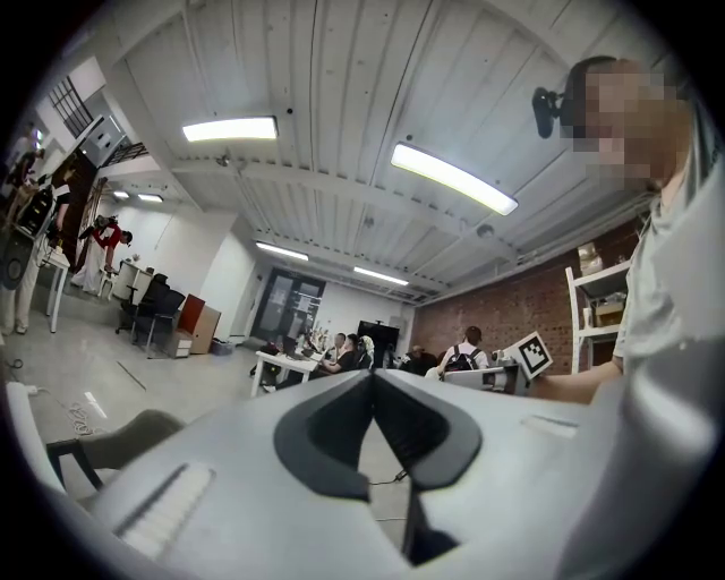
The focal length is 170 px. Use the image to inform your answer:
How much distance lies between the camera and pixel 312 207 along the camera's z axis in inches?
100.24

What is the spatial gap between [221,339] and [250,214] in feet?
9.46

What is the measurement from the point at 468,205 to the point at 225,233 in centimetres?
409.8

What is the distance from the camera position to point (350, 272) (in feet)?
13.85

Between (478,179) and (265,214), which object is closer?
(478,179)

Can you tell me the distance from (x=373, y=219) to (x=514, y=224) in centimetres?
204.5

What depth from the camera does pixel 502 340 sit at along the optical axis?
2.11 metres

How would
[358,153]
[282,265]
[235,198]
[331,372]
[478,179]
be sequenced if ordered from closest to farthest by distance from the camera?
[478,179] < [358,153] < [331,372] < [235,198] < [282,265]

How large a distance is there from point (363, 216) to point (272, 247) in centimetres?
204.7

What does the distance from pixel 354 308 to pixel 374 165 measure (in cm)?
338.0

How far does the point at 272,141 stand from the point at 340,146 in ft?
2.72

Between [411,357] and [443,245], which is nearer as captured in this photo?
[443,245]

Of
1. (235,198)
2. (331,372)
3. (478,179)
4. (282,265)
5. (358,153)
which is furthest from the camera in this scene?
(282,265)

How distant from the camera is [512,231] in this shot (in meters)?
1.94

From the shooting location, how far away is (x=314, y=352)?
257.9 cm

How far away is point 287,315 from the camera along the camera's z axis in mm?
4173

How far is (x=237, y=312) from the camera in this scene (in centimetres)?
369.3

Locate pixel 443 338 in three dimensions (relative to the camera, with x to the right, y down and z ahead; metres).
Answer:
(1.763, 1.209, 3.690)

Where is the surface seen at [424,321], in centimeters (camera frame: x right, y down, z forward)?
(164.9, 101.8, 477.6)

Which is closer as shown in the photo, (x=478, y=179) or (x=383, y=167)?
(x=478, y=179)

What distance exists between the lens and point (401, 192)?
192.4 cm

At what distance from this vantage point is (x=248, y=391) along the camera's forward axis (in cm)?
192.7

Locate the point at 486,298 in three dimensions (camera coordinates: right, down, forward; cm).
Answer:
(218.4, 22.7, 277.1)
